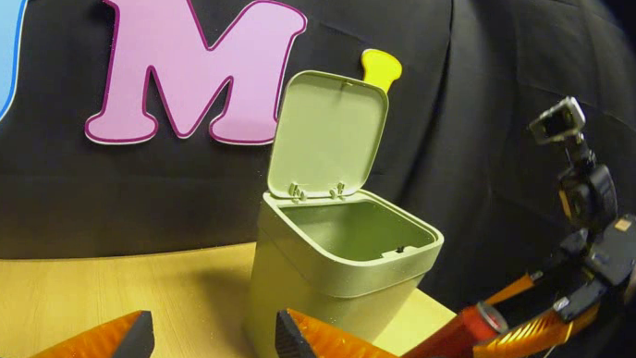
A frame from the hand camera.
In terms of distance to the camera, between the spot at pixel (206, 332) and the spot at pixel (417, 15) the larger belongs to the spot at pixel (417, 15).
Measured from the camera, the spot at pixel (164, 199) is 18.1 inches away.
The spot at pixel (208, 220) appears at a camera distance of 21.1 inches.
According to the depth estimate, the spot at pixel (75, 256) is 15.6 inches from the camera.
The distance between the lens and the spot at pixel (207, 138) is 18.0 inches.
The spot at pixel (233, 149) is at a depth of 19.6 inches.
